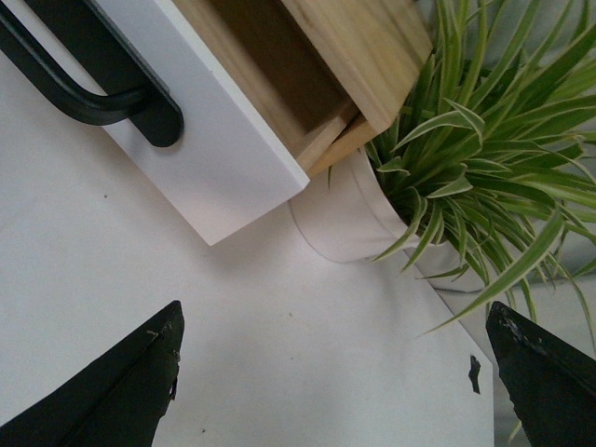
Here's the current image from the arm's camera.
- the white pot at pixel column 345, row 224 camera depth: 0.405 m
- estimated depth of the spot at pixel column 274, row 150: 0.159 m
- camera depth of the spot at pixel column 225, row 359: 0.326 m
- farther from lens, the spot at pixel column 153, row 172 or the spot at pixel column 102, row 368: the spot at pixel column 153, row 172
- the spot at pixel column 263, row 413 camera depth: 0.331 m
